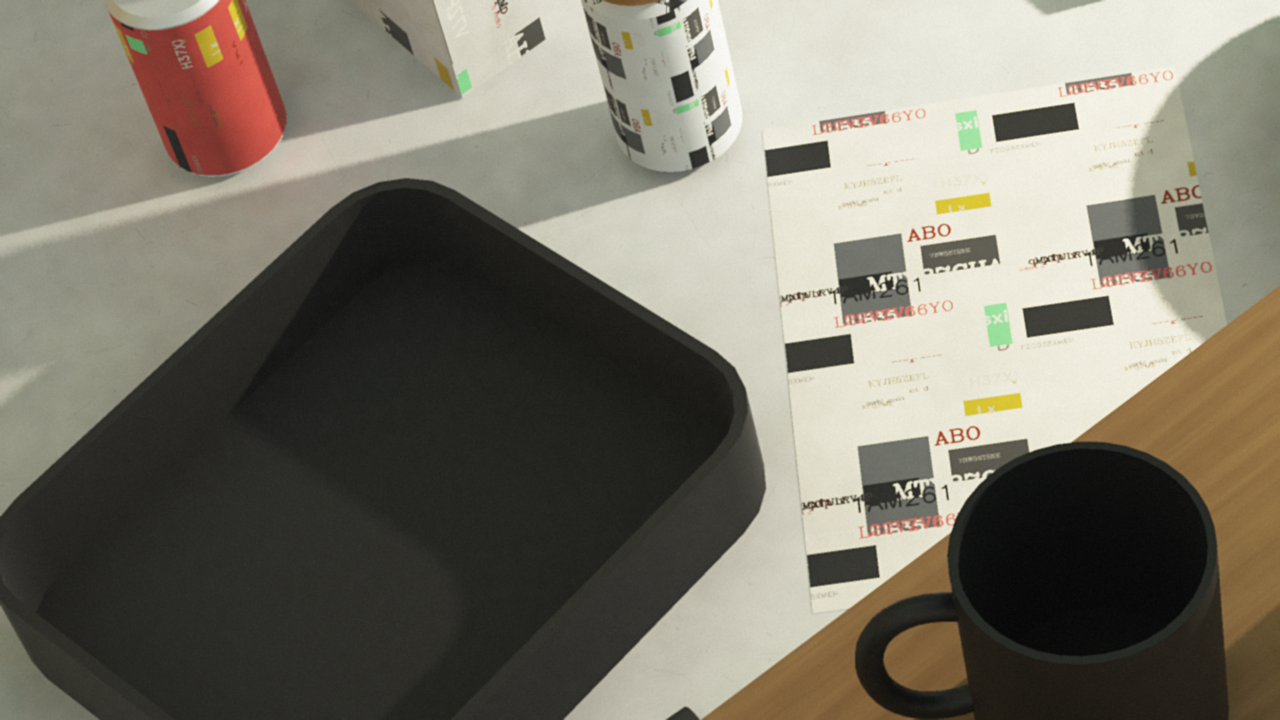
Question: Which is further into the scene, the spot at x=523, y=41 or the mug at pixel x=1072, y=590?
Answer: the spot at x=523, y=41

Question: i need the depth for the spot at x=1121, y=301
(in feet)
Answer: 5.6 feet

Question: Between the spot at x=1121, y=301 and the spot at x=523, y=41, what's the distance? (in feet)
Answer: 1.2 feet

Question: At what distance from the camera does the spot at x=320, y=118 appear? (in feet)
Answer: 6.2 feet

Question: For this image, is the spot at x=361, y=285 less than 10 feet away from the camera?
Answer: yep

